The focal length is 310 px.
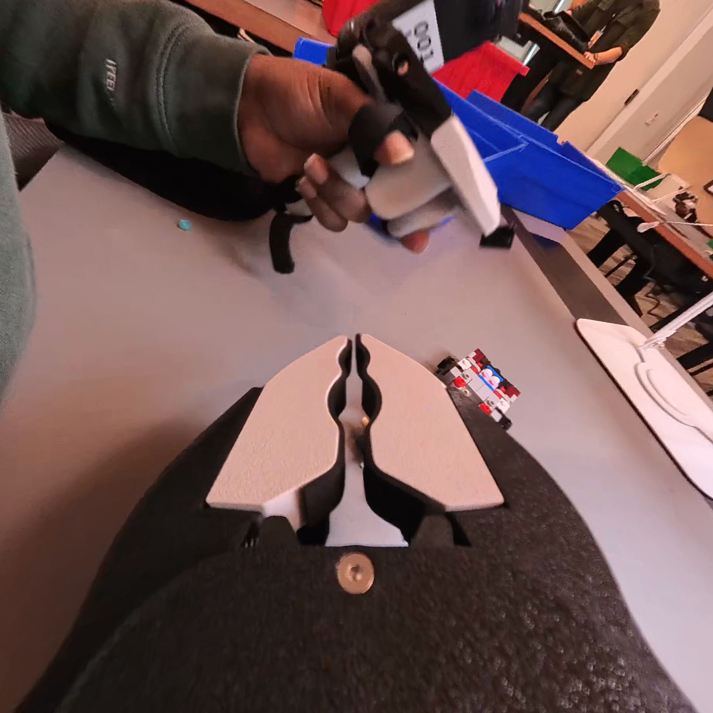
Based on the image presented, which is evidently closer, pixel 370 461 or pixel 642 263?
pixel 370 461

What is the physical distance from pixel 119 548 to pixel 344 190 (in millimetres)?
205

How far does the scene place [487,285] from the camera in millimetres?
372

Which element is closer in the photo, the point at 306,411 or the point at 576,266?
the point at 306,411

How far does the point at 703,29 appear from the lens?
3.170 meters

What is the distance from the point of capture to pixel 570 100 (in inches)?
113.94

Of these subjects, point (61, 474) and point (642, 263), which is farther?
point (642, 263)

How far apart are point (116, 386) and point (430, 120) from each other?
20.5 cm

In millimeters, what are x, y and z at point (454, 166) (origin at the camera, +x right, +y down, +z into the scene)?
(48, -92, 150)

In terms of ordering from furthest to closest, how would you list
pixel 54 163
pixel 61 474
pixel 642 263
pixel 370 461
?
pixel 642 263
pixel 54 163
pixel 61 474
pixel 370 461

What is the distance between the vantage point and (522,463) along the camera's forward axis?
72 millimetres

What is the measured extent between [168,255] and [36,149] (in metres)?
0.140

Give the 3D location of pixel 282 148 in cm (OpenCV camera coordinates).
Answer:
(-4.9, -13.9, 20.5)

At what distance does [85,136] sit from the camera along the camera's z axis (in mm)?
230

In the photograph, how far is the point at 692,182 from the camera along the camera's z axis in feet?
4.896

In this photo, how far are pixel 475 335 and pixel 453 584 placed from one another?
278 mm

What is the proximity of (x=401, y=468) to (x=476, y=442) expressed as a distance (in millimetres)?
21

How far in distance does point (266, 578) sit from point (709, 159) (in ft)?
7.617

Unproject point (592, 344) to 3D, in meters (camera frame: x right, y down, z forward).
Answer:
(0.289, -0.014, 0.377)

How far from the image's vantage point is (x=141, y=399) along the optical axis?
0.155 meters

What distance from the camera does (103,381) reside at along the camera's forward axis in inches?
6.04

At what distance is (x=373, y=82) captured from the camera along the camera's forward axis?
175 millimetres

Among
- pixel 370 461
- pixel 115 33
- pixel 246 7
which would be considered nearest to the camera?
pixel 370 461
